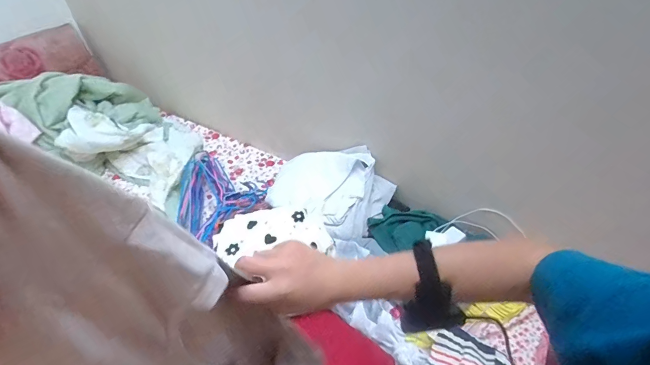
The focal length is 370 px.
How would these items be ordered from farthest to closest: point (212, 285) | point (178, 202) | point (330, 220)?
point (178, 202) > point (330, 220) > point (212, 285)

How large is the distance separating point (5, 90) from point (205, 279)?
4.987 feet

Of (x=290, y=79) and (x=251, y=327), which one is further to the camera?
(x=290, y=79)

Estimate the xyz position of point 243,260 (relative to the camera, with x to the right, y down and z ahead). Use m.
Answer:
(-0.083, 0.080, 0.382)

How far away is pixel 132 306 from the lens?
21.3 centimetres

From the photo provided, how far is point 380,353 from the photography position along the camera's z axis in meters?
0.729

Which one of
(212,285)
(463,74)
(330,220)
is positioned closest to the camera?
(212,285)

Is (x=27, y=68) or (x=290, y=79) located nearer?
(x=290, y=79)

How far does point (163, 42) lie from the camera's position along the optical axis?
4.567 ft

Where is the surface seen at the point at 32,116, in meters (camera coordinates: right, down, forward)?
(-0.947, -0.215, 1.242)

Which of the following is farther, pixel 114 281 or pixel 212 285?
pixel 212 285

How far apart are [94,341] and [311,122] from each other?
1014 millimetres

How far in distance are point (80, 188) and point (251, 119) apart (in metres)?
1.206

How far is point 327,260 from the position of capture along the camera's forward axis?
0.422 m

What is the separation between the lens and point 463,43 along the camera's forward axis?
57.3 cm

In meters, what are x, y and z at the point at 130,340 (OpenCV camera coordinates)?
(-0.116, 0.094, 0.225)

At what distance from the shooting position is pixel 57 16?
1.564 meters

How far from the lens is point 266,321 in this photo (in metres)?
0.435

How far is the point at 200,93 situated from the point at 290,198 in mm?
678

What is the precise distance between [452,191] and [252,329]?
720 mm

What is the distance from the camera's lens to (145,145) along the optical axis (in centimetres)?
132.7

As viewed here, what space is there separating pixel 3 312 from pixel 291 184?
3.069 feet

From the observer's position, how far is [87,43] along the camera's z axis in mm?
1639
